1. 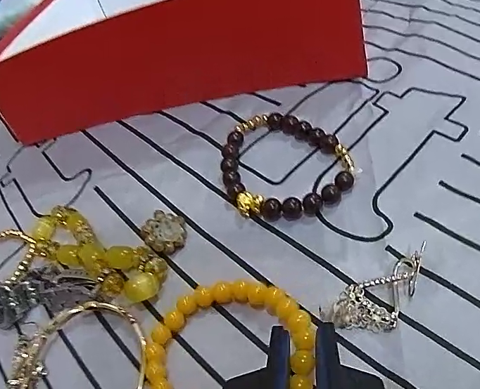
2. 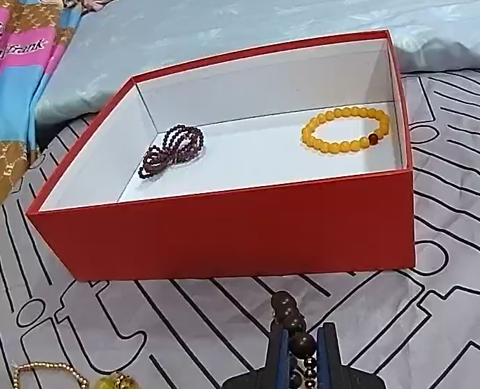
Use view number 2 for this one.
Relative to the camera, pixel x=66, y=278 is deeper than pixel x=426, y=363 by 0.125 m.
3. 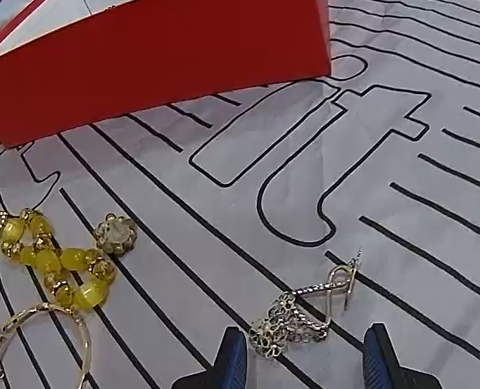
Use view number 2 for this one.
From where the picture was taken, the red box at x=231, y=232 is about 0.221 m away.
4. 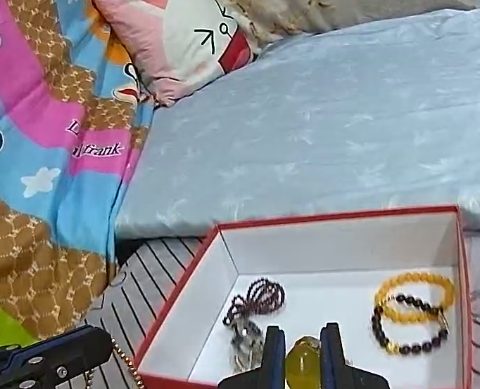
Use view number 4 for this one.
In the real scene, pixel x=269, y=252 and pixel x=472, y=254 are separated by 0.193 m, point to point.
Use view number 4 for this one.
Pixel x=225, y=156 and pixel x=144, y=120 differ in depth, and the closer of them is pixel x=225, y=156.
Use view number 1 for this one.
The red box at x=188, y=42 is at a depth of 0.208 m.
